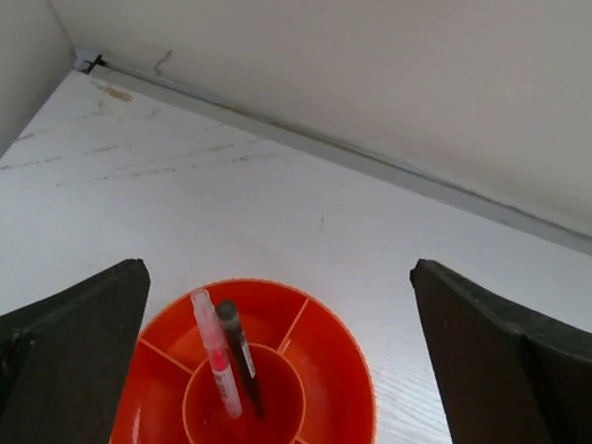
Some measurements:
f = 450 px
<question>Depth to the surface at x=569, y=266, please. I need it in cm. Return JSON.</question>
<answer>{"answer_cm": 41}</answer>
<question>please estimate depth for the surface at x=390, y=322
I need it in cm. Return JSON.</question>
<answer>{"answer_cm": 37}</answer>
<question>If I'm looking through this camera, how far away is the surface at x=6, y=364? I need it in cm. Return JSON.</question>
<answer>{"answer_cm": 8}</answer>
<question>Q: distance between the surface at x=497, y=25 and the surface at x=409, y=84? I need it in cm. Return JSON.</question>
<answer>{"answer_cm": 8}</answer>
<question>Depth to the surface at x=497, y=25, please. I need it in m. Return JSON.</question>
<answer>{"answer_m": 0.29}</answer>
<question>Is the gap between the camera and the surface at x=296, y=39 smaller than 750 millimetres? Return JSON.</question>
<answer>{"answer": true}</answer>
